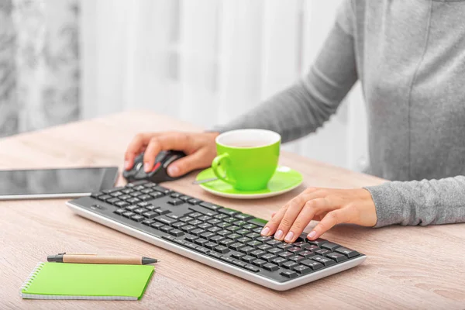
1. I'd like to know the width of the pen.
0.01 metres
2. How long would the pen be if I held it up to a ruler?
1: 0.13 metres 2: 0.09 metres
1
3. Teleop here, how wide is the green cup so I can set the jaws?
1: 0.14 metres 2: 0.09 metres
2
4. Distance from the black computer mouse located at (156, 169) to the green cup located at (246, 158)?
1: 0.16 metres 2: 0.24 metres 3: 0.07 metres 4: 0.10 metres
1
5. Calculate the distance from the pen located at (99, 259) to the green notebook located at (87, 281).
1: 0.18 metres 2: 0.09 metres 3: 0.05 metres
3
